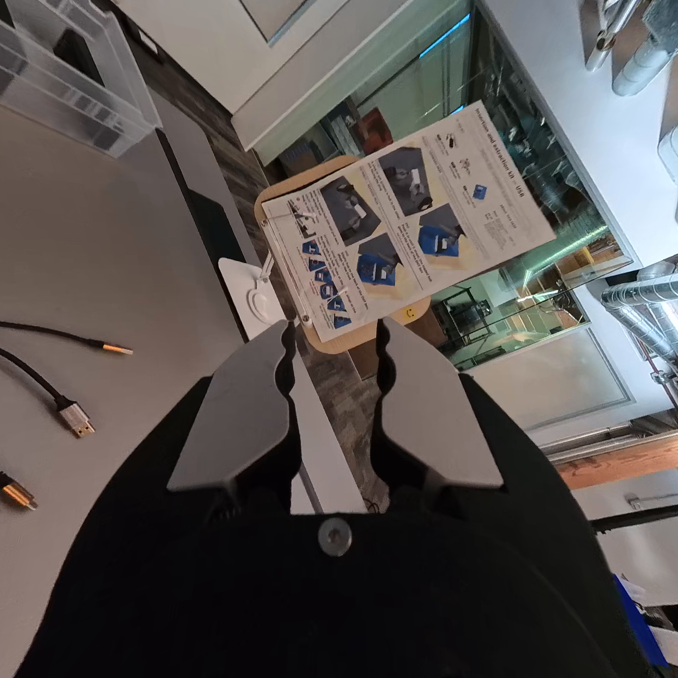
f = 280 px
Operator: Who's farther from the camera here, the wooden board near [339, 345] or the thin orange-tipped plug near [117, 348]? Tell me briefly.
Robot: The wooden board, by depth.
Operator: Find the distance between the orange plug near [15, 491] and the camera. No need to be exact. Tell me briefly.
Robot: Looks like 0.2 m.
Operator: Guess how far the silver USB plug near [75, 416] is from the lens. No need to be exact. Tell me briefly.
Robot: About 0.3 m.
